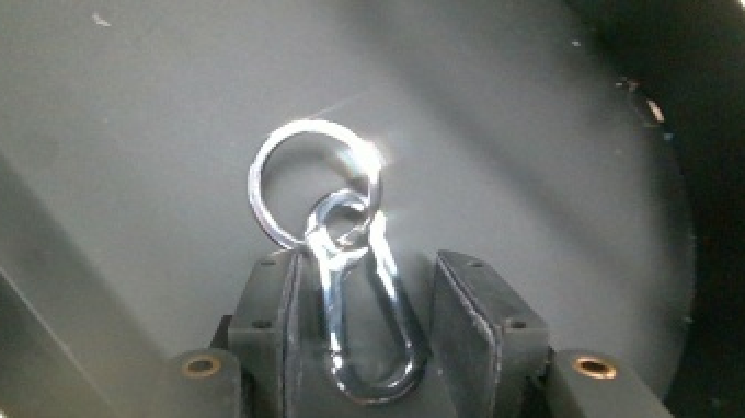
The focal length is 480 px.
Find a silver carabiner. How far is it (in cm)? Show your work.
Location: (338, 259)
Endpoints: (325, 197), (391, 402)
Size in pixels = √((391 − 325)² + (402 − 197)²) = 215 px
Real size ≈ 5.1 cm
Depth = focal length × real size / size in pixels = 480 × 5.1 / 215 = 11.4 cm
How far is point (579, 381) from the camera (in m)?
0.064
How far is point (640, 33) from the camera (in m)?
0.110
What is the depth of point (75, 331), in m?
0.111
